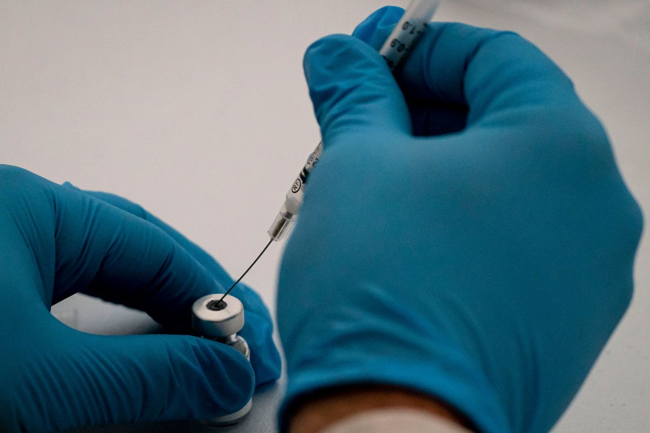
the syringe barrel near (294,199) distance from viewpoint: 210 mm
depth of the spot at pixel (558,147): 158 mm
the needle depth estimate: 226 mm
foreground pick, the spot at pixel (481,343) vs the vial: The spot at pixel (481,343)
range to the spot at pixel (521,98): 164 mm
the spot at pixel (568,227) z distance from camera: 155 mm
